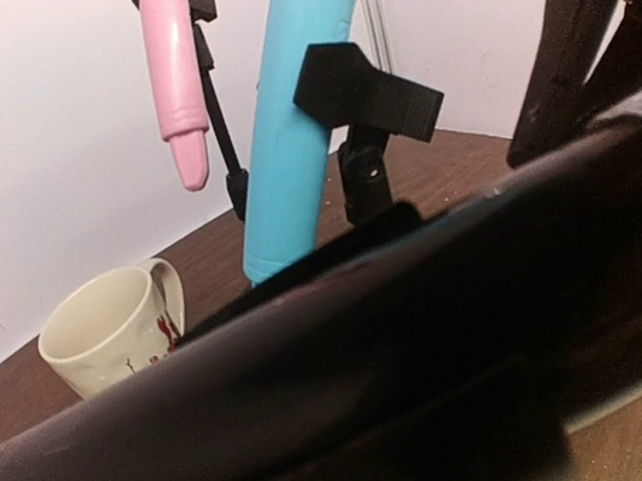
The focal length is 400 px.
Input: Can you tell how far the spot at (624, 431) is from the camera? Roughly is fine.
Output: 0.20 m
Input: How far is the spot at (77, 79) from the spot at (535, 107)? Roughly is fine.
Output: 0.62 m
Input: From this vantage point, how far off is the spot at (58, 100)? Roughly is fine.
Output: 0.48 m
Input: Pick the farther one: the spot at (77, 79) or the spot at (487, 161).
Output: The spot at (487, 161)
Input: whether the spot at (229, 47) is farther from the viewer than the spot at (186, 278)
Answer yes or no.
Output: Yes
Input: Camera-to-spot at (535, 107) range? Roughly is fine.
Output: 0.08 m
